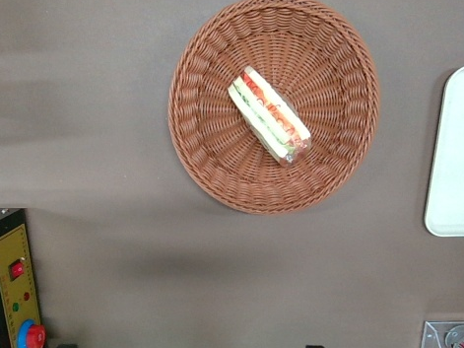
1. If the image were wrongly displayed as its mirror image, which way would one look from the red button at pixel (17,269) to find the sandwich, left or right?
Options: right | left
left
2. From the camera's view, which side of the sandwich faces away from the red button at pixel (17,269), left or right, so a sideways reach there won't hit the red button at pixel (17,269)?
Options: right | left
right
